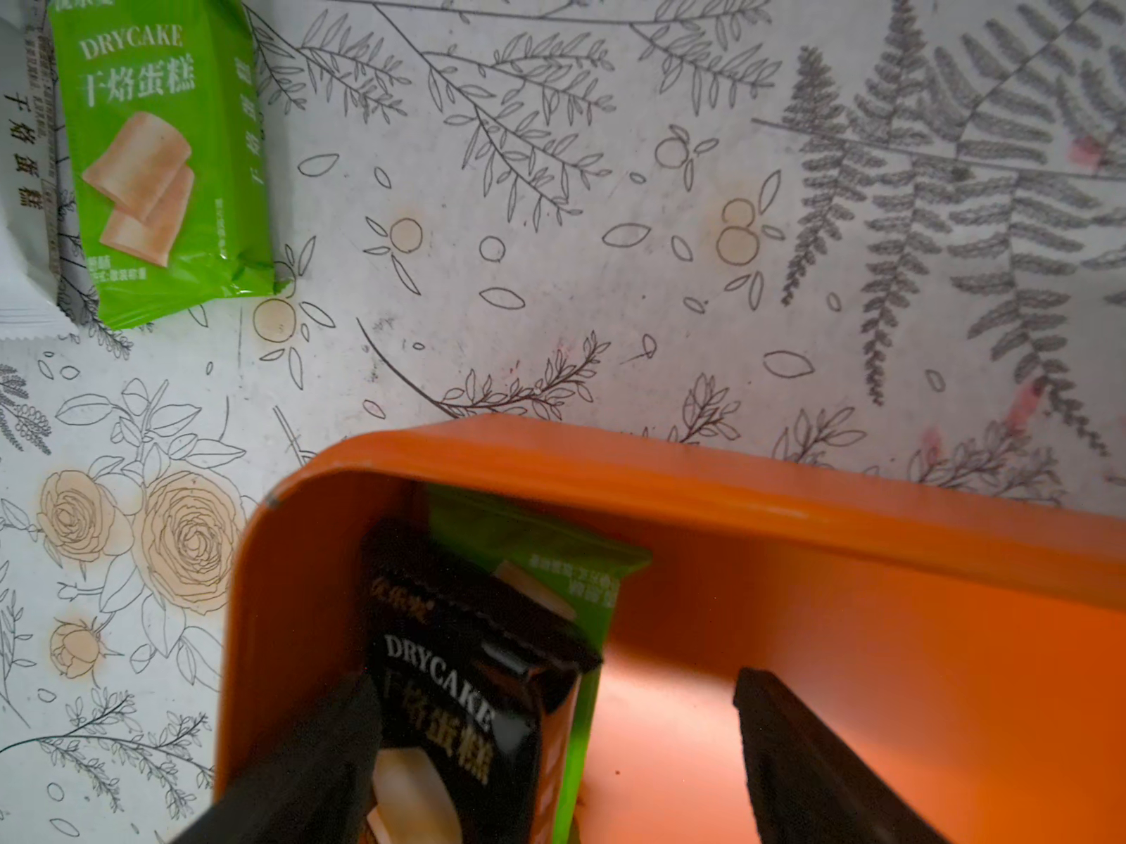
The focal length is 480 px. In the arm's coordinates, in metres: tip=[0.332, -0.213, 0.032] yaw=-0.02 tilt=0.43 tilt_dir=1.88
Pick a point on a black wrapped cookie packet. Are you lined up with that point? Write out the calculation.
Black wrapped cookie packet: at (450, 657)
Where the gripper would land: (548, 692)
Error right in the image ≈ -0.016 m
Error up in the image ≈ 0.011 m
Image right, in the arm's axes = (cos(yaw), sin(yaw)) = (cos(-0.02), sin(-0.02)) = (1.000, -0.020)
Image up, in the arm's axes = (-sin(yaw), cos(yaw)) = (0.020, 1.000)
Move = error right × image right + error up × image up = -0.016 × (1.000, -0.020) + 0.011 × (0.020, 1.000) = (-0.016, 0.011) m
New position = tip + move = (0.332, -0.213) + (-0.016, 0.011) = (0.316, -0.202) m
Distance to move = √((-0.016)² + 0.011²) = 0.019 m
Lined up (within 0.02 m)? 0.019 < 0.02, so yes
